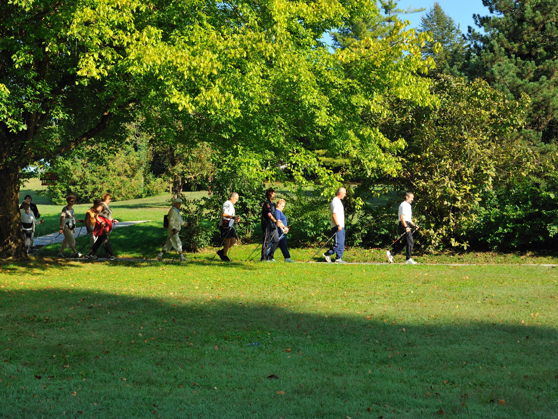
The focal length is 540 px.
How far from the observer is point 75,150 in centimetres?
1591

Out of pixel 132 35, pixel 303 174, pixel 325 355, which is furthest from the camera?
pixel 303 174

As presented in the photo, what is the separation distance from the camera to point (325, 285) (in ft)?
32.7

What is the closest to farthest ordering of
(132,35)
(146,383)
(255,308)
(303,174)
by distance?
(146,383)
(255,308)
(132,35)
(303,174)

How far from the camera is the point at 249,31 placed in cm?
1024

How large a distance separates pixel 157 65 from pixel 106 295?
158 inches

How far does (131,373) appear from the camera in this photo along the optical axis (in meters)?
4.99

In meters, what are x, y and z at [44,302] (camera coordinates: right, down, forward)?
(-3.60, 1.44, 8.30)

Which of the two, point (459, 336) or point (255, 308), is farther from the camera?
point (255, 308)

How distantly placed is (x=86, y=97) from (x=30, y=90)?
9.97ft

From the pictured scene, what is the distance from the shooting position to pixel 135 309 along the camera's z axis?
792cm

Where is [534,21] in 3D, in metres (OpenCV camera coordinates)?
(13.48, -9.93, 28.59)

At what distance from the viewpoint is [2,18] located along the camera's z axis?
11.0 m

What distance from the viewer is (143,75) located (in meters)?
10.2

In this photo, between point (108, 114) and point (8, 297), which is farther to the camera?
point (108, 114)

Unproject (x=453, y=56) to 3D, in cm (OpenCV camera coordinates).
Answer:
(1143, -1000, 3539)

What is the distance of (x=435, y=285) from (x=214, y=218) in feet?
28.1

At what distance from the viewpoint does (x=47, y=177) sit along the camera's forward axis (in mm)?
13762

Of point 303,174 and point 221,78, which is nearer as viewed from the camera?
point 221,78

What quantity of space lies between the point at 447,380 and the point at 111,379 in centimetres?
300

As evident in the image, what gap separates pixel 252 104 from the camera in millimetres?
10548

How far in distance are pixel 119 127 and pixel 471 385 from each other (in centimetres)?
1278

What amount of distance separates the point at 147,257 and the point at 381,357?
11.0 metres
